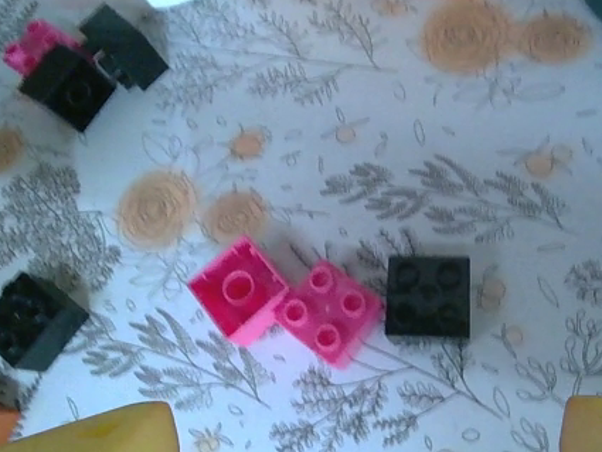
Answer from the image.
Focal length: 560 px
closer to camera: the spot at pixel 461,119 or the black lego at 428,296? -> The black lego at 428,296 is in front.
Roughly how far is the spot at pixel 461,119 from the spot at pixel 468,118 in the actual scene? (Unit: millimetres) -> About 3 mm apart.
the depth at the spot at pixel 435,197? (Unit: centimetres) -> The camera is 24.0 cm from the spot at pixel 435,197.
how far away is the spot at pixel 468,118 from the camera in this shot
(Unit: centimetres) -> The spot at pixel 468,118 sits about 24.9 cm away.
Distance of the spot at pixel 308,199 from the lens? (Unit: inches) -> Somewhere near 10.1 in.
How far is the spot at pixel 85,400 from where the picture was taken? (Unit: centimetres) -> It's 25.2 cm away.
